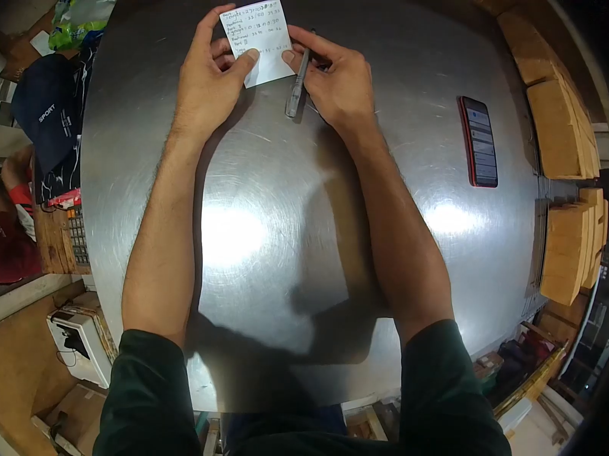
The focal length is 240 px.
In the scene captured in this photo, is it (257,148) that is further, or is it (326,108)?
(257,148)

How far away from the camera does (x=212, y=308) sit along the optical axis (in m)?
0.283

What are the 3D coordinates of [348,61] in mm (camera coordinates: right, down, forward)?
(51, -173, 197)

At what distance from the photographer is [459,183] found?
12.50 inches

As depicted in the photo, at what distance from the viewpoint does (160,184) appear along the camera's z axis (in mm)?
199

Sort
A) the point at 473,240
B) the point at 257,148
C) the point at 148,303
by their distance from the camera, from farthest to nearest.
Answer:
1. the point at 473,240
2. the point at 257,148
3. the point at 148,303

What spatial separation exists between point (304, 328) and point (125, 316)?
0.234 meters

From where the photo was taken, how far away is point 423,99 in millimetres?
307

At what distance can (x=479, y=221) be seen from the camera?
33.1cm

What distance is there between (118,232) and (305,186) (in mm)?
261

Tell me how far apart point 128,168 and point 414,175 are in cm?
40.0

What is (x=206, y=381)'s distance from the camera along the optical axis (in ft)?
0.953

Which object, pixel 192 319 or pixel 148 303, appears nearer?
pixel 148 303

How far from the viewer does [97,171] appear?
8.97 inches

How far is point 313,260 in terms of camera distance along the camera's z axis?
30.0 cm

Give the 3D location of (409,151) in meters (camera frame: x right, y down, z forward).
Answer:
(0.156, -0.111, 0.306)

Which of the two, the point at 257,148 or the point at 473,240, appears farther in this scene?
the point at 473,240

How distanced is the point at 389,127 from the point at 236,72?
220 millimetres

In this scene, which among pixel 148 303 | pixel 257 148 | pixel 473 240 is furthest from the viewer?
pixel 473 240

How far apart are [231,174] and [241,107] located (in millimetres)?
88

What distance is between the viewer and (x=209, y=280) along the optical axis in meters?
0.282

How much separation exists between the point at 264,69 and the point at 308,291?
296 millimetres

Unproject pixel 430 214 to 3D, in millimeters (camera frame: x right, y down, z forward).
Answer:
(191, -21, 316)
